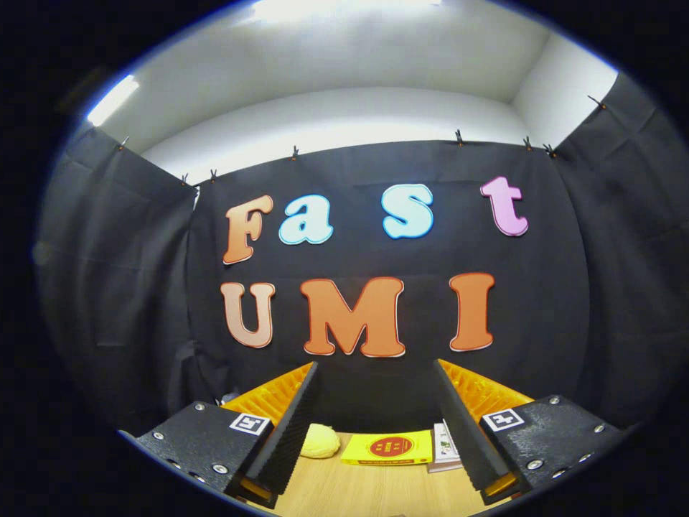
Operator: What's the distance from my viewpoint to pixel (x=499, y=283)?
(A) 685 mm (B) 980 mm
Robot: (A) 685 mm
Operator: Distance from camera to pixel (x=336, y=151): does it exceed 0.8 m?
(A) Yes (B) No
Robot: (A) Yes
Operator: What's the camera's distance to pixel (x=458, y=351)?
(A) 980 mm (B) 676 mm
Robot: (B) 676 mm
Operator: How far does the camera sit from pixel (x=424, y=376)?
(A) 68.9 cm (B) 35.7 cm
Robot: (A) 68.9 cm
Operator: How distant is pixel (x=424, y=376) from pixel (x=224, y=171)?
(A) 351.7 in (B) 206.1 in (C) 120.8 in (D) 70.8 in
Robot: (D) 70.8 in
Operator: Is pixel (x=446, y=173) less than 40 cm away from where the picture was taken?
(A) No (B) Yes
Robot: (A) No
